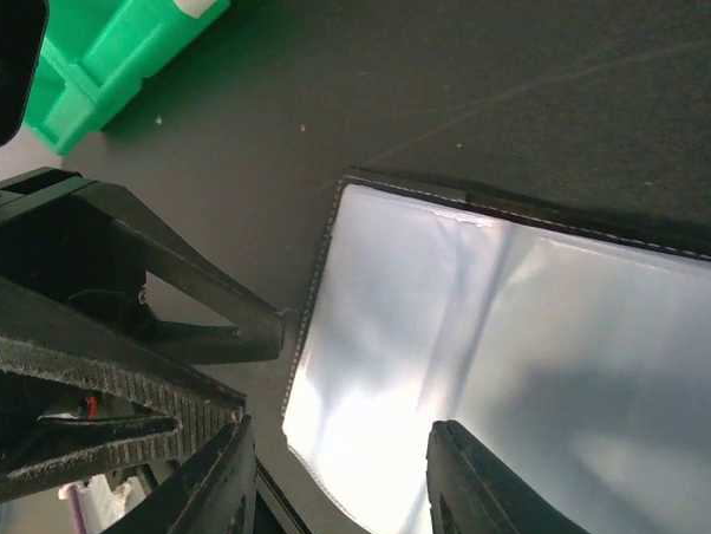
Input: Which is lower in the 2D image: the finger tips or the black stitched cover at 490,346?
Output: the finger tips
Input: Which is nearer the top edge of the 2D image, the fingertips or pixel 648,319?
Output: pixel 648,319
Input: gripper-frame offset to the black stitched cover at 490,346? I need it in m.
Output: right by 0.041 m, up by 0.002 m, forward by 0.035 m
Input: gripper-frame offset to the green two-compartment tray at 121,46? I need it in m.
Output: left by 0.118 m, up by 0.079 m, forward by 0.204 m
